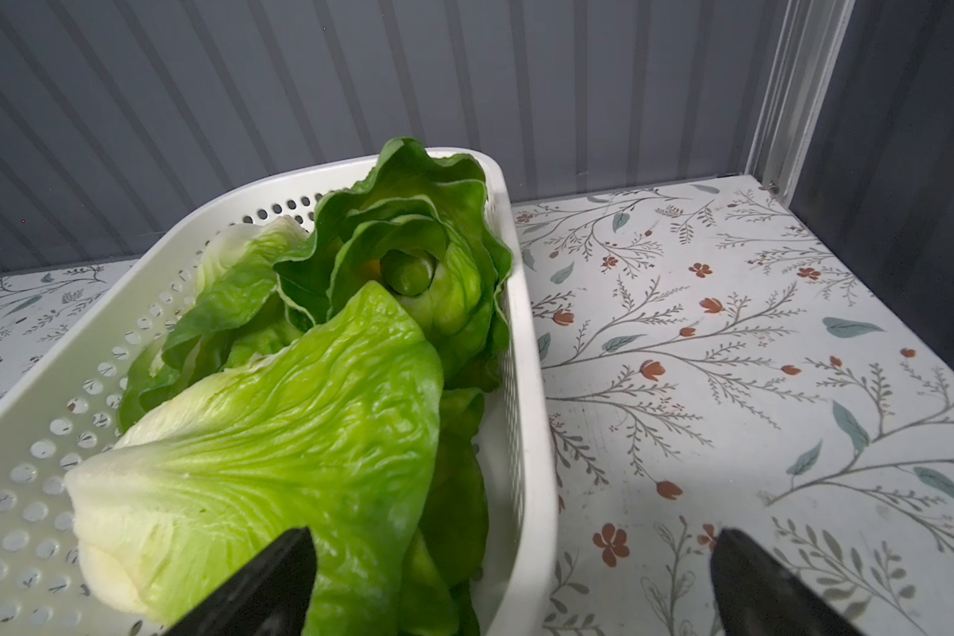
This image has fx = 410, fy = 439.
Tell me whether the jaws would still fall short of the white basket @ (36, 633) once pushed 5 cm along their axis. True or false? False
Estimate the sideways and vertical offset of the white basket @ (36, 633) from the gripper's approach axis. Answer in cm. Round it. Left 20 cm; down 10 cm
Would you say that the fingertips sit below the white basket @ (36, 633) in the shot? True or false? False
